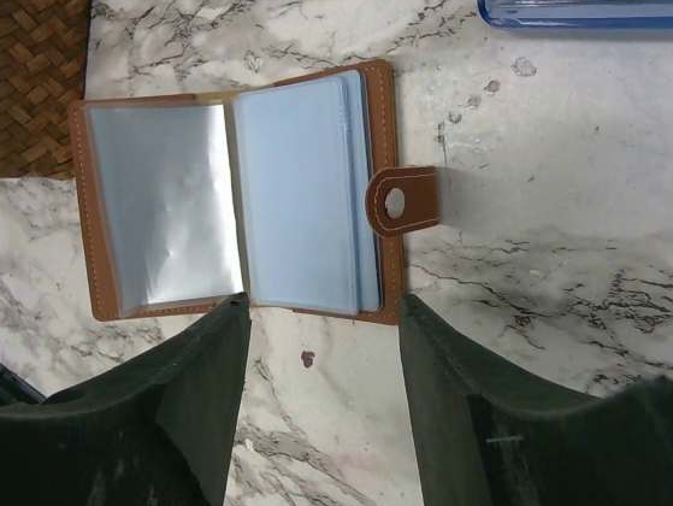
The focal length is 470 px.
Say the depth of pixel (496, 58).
Somewhere near 6.1in.

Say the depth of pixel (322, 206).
Somewhere near 7.6in.

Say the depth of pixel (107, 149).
Somewhere near 8.1in.

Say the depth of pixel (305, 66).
Somewhere near 7.9in.

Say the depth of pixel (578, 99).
Somewhere near 5.7in.

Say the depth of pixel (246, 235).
Somewhere near 8.7in.

